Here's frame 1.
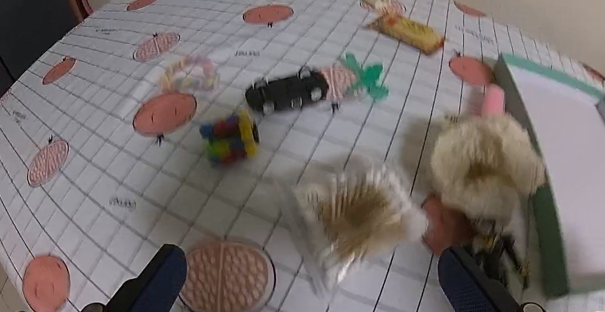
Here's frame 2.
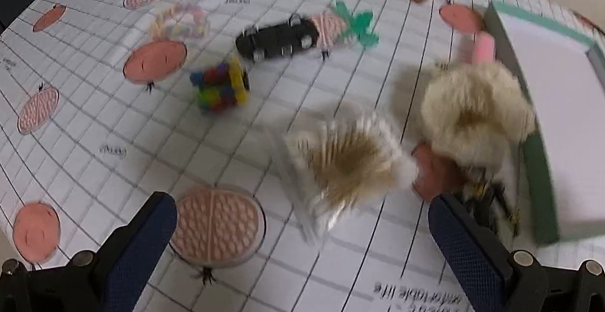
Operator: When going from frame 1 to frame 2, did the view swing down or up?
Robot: Down
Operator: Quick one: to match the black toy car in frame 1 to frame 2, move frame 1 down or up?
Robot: Up
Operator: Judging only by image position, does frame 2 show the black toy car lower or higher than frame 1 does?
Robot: Higher
